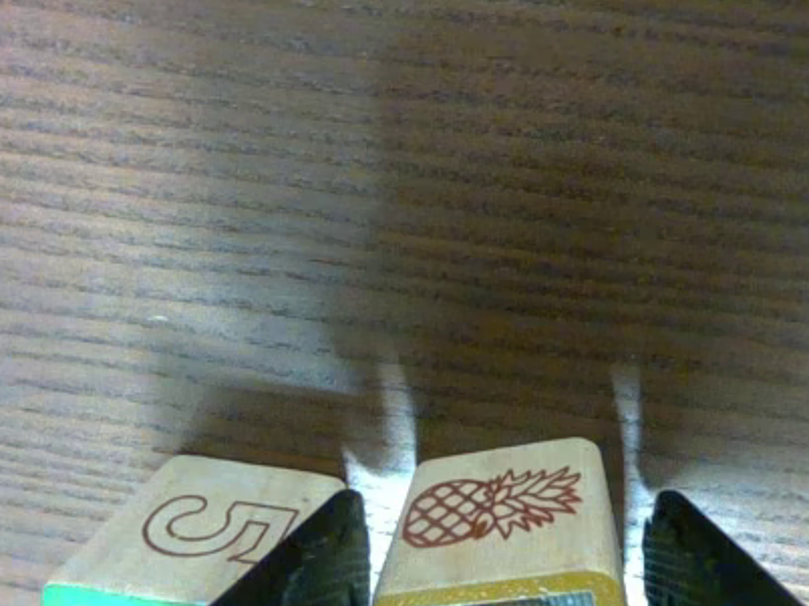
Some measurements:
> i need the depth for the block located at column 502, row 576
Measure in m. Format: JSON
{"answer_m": 0.075}
